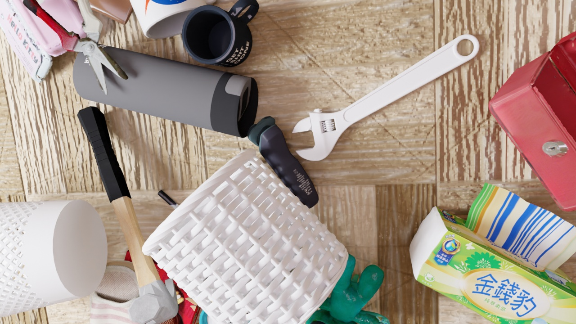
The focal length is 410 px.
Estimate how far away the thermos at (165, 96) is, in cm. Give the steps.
Opposite edges: (73, 65), (256, 109)
True span across the view ≈ 26.3 cm
Span in pixels = √((256 - 73)² + (109 - 65)²) = 188 px
Depth = focal length · true span / span in pixels = 410 · 26.3 / 188 = 57.4 cm
